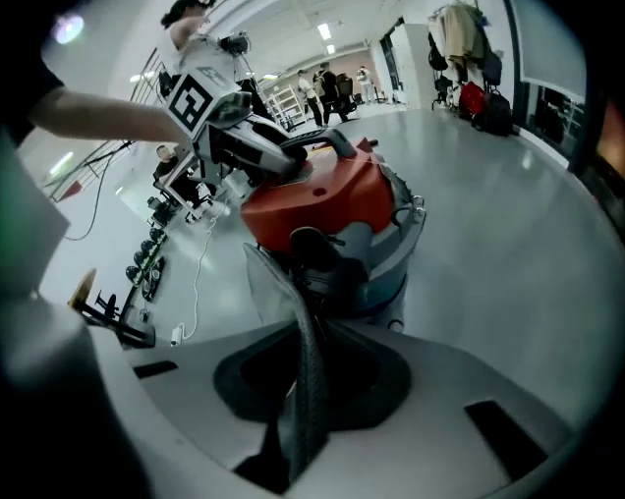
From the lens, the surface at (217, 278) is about 0.863 m away.
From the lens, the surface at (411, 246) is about 0.182 m away.
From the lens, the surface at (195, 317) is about 0.739 m away.
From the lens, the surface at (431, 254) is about 0.451 m away.
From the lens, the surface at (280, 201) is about 0.150 m away.
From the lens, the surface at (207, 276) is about 0.926 m away.
